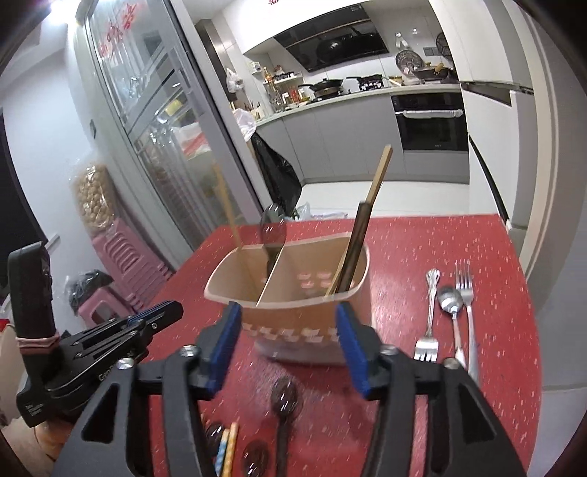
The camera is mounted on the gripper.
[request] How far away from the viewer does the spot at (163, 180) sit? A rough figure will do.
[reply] approx. 94 cm
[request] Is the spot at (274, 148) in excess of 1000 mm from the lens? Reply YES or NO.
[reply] YES
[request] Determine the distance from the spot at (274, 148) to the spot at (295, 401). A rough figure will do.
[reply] approx. 230 cm
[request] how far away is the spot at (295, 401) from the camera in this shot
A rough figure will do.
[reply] approx. 21 cm
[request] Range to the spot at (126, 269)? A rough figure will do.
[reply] approx. 120 cm
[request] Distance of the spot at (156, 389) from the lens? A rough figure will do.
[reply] approx. 6 cm
